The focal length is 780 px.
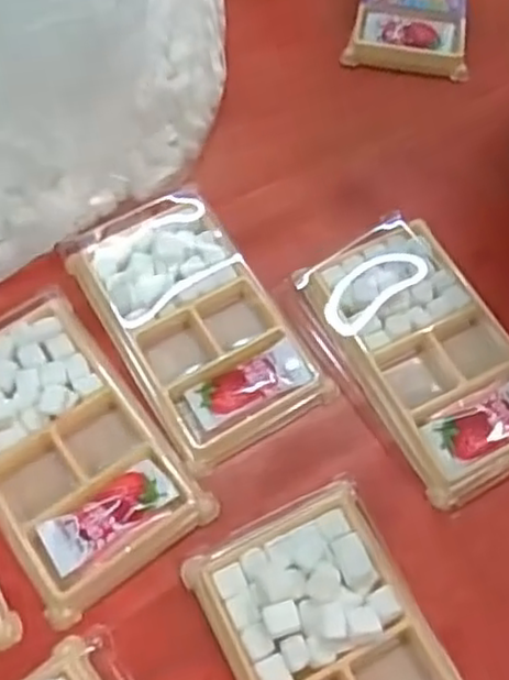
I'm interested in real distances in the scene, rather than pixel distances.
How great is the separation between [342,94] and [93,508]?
0.283 metres

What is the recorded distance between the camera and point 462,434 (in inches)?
14.00

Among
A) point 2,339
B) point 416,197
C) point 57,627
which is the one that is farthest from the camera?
point 416,197

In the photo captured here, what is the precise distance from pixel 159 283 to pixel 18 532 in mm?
132

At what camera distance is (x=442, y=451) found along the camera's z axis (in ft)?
1.161

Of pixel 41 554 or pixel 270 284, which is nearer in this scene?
pixel 41 554

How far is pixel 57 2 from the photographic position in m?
0.338

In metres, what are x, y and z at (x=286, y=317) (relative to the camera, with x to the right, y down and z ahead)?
(0.016, -0.011, 0.390)

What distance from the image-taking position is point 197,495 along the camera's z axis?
1.143 ft

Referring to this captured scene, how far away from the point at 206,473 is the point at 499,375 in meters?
0.146

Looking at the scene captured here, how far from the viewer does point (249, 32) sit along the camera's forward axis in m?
0.488

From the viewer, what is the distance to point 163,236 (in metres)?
0.404

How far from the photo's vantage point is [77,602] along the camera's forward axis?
12.90 inches

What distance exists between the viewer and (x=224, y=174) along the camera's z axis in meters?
0.430

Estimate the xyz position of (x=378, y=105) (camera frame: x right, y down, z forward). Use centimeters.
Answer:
(7.5, -14.2, 46.4)

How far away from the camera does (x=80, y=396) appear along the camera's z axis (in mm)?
368

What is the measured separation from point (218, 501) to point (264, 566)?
0.121 feet

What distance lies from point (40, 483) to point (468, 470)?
0.192 meters

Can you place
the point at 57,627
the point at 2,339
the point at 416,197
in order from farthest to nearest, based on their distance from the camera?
the point at 416,197
the point at 2,339
the point at 57,627

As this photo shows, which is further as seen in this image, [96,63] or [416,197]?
[416,197]

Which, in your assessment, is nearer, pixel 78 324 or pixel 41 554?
pixel 41 554

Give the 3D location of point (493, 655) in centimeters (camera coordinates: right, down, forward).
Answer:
(9.7, 12.7, 32.0)

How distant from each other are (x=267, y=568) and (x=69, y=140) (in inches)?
8.33
